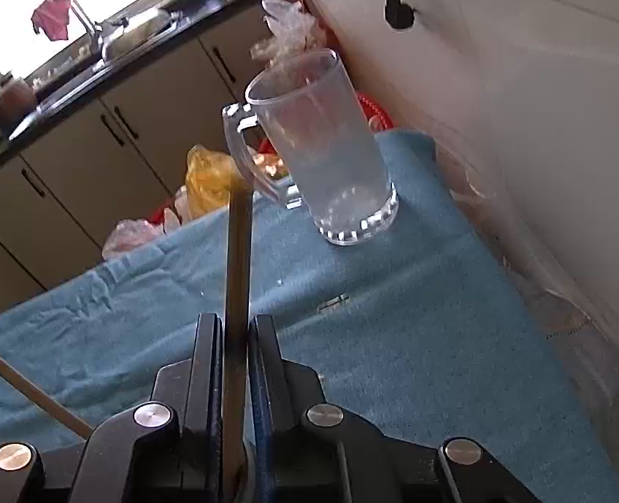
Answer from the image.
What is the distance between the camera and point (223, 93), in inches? 51.6in or so.
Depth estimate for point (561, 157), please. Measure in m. 0.351m, roughly.
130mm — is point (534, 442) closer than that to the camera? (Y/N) N
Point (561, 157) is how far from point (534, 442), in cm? Estimated: 24.8cm.
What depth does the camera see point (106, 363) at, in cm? The depth is 40.1cm.
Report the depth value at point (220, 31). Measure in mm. About 1190mm from the camera.
